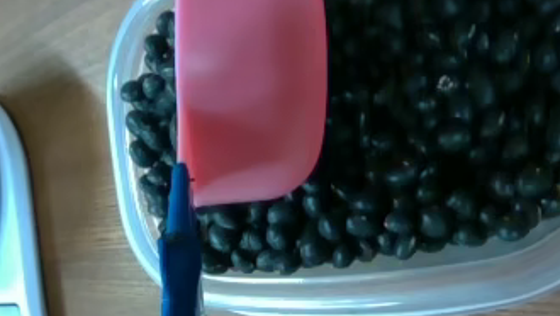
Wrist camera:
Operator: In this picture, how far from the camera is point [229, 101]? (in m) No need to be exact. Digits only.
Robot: 0.14
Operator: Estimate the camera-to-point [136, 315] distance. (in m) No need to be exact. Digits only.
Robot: 0.30
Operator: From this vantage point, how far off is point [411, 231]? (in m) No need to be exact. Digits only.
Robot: 0.17
